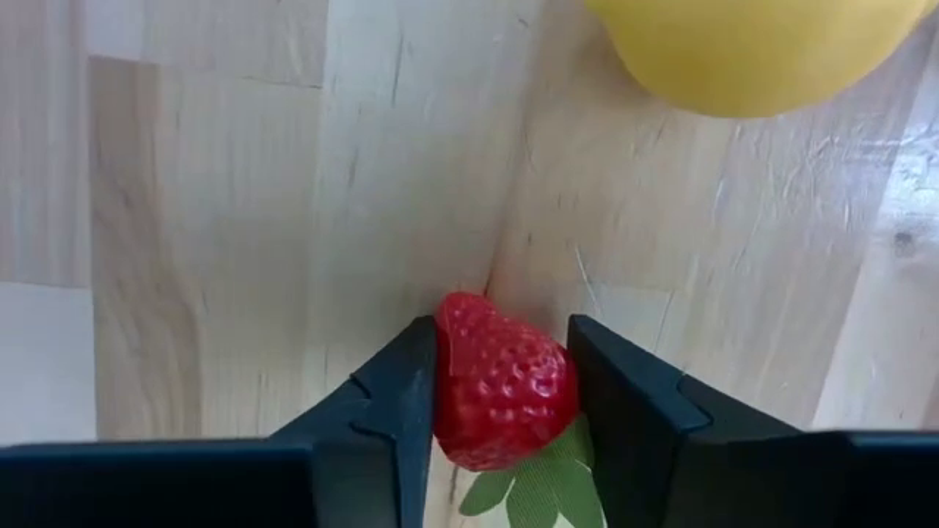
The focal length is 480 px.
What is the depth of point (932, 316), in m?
0.12
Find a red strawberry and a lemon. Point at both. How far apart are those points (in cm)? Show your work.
Red strawberry: at (506, 404), depth ~ 8.5 cm
Lemon: at (738, 57), depth ~ 7.1 cm
Gap in the image plane ~ 6.5 cm
Depth gap = 8.5 - 7.1 = 1.4 cm
Straight-line distance = sqrt(gap in the image plane**2 + depth gap**2) = sqrt(6.5**2 + 1.4**2) = 6.6 cm
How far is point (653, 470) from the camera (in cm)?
6.6
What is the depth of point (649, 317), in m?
0.12
